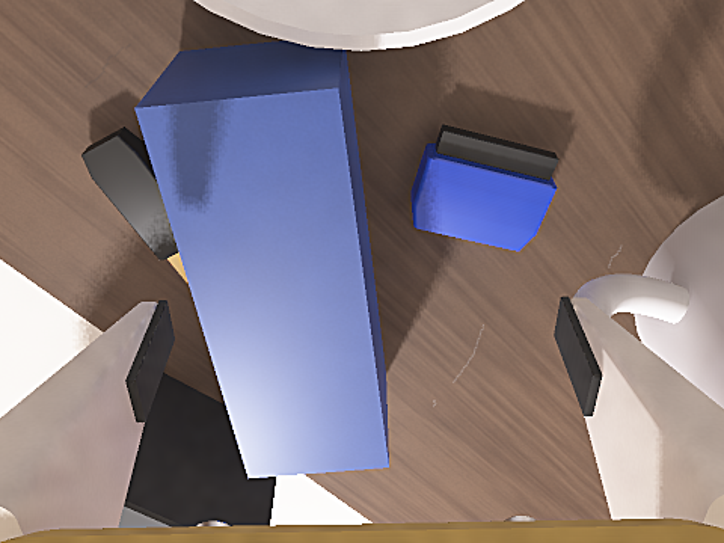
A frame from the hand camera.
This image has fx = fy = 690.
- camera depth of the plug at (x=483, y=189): 174 millimeters.
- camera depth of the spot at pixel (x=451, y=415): 232 millimeters.
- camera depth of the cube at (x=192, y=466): 203 millimeters.
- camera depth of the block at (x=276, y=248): 151 millimeters.
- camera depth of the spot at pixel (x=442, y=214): 178 millimeters.
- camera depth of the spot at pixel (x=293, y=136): 137 millimeters.
